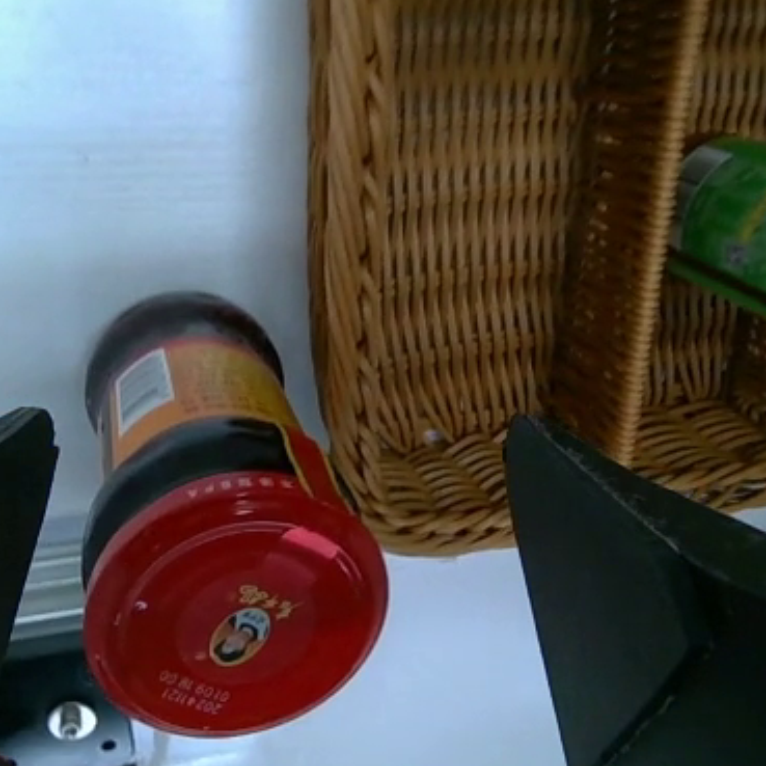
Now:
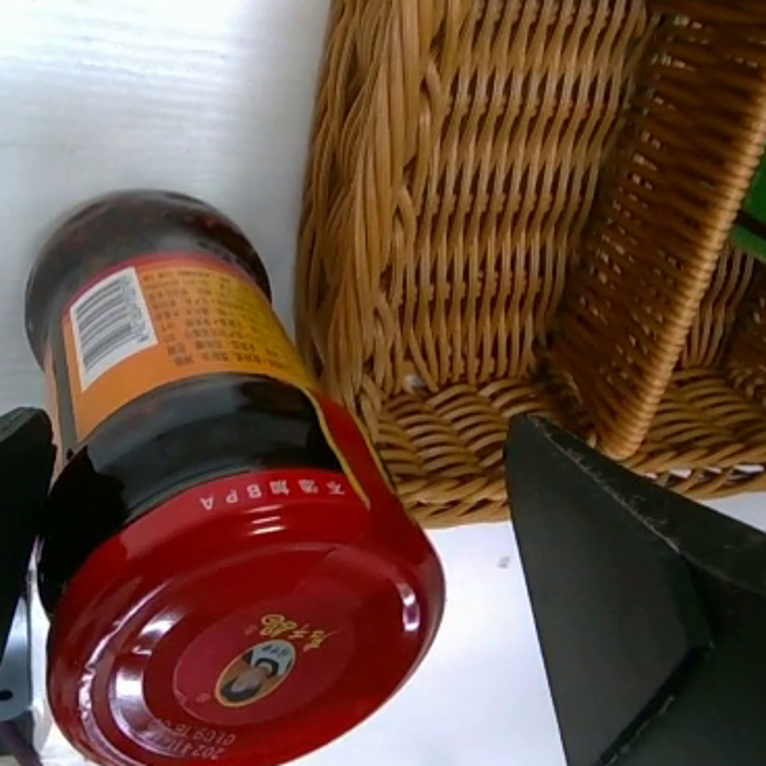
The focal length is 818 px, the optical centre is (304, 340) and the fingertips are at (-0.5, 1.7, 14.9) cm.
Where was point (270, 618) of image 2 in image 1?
[246, 588]
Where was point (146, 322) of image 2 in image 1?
[168, 385]
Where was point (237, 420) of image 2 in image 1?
[224, 443]
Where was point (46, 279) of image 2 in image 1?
[101, 362]
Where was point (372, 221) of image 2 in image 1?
[340, 301]
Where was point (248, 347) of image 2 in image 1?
[242, 399]
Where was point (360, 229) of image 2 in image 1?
[332, 309]
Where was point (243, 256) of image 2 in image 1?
[255, 339]
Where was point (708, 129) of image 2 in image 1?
[631, 191]
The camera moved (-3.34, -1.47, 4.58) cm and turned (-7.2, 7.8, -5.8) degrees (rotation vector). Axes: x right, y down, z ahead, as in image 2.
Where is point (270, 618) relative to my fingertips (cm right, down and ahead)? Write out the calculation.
Same point in image 1: (246, 588)
Lens distortion: small
With the camera's turn undone = (246, 588) rotated by (7.2, -7.8, 5.8) degrees = (116, 471)
Parallax in x = 116 − 270 = -154 px
Pixels from centre = 116 − 304 = -188 px
Depth = (focal length × move right − pixels from centre × move ahead) / parallax = (818 × (-3.34) − (-188) × 4.58) / (-154) = (-2732.12 − (-861.04)) / (-154) = -1871.08 / (-154) = 12.1 cm
Right of the camera = (x − centre x) × depth / focal length = (270 − 304) × 12.1 / 818 = -0.5 cm
Down from the camera = (y − centre y) × depth / focal length = (618 − 340) × 12.1 / 818 = 4.1 cm
From the fingertips = (right, down, depth) − fingertips = (-0.5, 4.1, 12.1) − (-0.5, 1.7, 14.9) = (0.0, 2.4, -2.8) cm
Would closing now pinch that exact spot? maybe
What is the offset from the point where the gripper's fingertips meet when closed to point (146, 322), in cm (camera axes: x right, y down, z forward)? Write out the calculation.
Same point in image 1: (168, 385)
Lens distortion: small
With the camera's turn undone = (168, 385) rotated by (7.2, -7.8, 5.8) degrees = (51, 262)
Parallax in x = 51 − 146 = -95 px
Pixels from centre = 51 − 304 = -253 px
Depth = (focal length × move right − pixels from centre × move ahead) / parallax = (818 × (-3.34) − (-253) × 4.58) / (-95) = (-2732.12 − (-1158.74)) / (-95) = -1573.38 / (-95) = 16.6 cm
Right of the camera = (x − centre x) × depth / focal length = (146 − 304) × 16.6 / 818 = -3.2 cm
Down from the camera = (y − centre y) × depth / focal length = (322 − 340) × 16.6 / 818 = -0.4 cm
From the fingertips = (right, down, depth) − fingertips = (-3.2, -0.4, 16.6) − (-0.5, 1.7, 14.9) = (-2.7, -2.1, 1.7) cm
Would closing now pinch that exact spot? no
